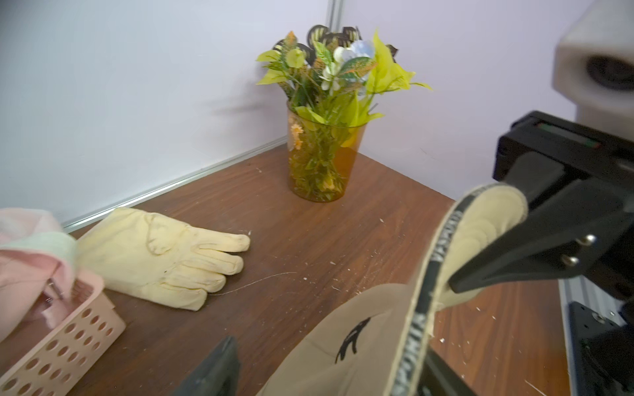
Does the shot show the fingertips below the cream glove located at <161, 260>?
Yes.
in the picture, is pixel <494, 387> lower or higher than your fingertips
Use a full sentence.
In the picture, pixel <494, 387> appears lower than the fingertips.
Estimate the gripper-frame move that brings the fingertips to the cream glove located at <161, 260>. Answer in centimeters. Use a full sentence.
The hand-frame displacement from the fingertips to the cream glove located at <161, 260> is 23.3 centimeters left, 11.8 centimeters down and 20.6 centimeters forward.
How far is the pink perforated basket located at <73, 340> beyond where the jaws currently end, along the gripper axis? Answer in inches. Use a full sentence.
The approach depth from the fingertips to the pink perforated basket located at <73, 340> is about 3.0 inches.
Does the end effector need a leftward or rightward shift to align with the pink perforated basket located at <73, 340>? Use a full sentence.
In the photo, the pink perforated basket located at <73, 340> is found to the left of the gripper.
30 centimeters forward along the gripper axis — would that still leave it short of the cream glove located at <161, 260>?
no
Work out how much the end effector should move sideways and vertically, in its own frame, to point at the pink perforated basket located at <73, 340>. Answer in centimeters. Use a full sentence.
In the gripper frame, pointing the fingers straight at the pink perforated basket located at <73, 340> calls for a shift of 23.3 centimeters left and 10.6 centimeters down.
